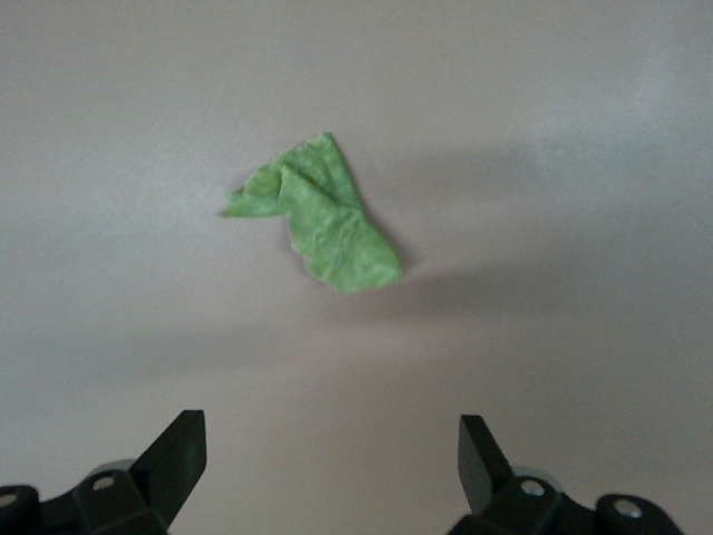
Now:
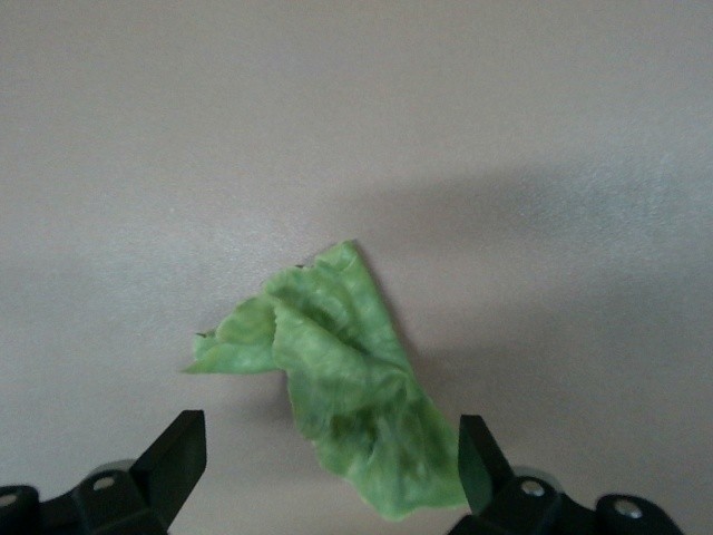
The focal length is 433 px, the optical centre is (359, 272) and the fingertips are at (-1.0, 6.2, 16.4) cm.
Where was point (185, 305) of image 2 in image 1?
[219, 174]
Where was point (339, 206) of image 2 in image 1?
[320, 110]
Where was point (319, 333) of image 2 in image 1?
[308, 185]
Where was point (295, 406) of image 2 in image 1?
[292, 233]
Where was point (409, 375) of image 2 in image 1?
[361, 212]
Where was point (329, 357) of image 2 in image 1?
[313, 199]
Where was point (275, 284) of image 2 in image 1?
[280, 158]
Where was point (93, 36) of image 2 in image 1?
out of view
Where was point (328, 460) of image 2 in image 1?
[312, 267]
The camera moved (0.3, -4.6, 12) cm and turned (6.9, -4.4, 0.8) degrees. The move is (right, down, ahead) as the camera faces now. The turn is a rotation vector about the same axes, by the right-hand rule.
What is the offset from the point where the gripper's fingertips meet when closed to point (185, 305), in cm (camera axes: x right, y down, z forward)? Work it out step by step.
In image 1: (219, 174)
Lens distortion: small
Corrected for the turn = (219, 174) rotated by (-6.9, 4.4, -0.8) degrees = (256, 231)
Parallax in y = 231 - 305 = -74 px
Pixels from centre = 231 - 272 = -41 px
Depth = (focal length * move down - pixels from centre * move ahead) / parallax = (433 * (-4.6) - (-41) * 12) / (-74) = (-1991.8 - (-492)) / (-74) = -1499.8 / (-74) = 20.3 cm
Right of the camera = (x - centre x) * depth / focal length = (185 - 359) * 20.3 / 433 = -8.2 cm
Down from the camera = (y - centre y) * depth / focal length = (305 - 272) * 20.3 / 433 = 1.5 cm
From the fingertips = (right, down, depth) - fingertips = (-8.2, 1.5, 20.3) - (-1.0, 6.2, 16.4) = (-7.2, -4.7, 3.9) cm
Between the fingers? no
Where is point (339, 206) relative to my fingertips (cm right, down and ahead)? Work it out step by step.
In image 1: (320, 110)
Lens distortion: small
Corrected for the turn = (320, 110) rotated by (-6.9, 4.4, -0.8) degrees = (352, 168)
Parallax in y = 168 - 206 = -38 px
Pixels from centre = 168 - 272 = -104 px
Depth = (focal length * move down - pixels from centre * move ahead) / parallax = (433 * (-4.6) - (-104) * 12) / (-38) = (-1991.8 - (-1248)) / (-38) = -743.8 / (-38) = 19.6 cm
Right of the camera = (x - centre x) * depth / focal length = (339 - 359) * 19.6 / 433 = -0.9 cm
Down from the camera = (y - centre y) * depth / focal length = (206 - 272) * 19.6 / 433 = -3.0 cm
From the fingertips = (right, down, depth) - fingertips = (-0.9, -3.0, 19.6) - (-1.0, 6.2, 16.4) = (0.1, -9.2, 3.2) cm
Between the fingers? no
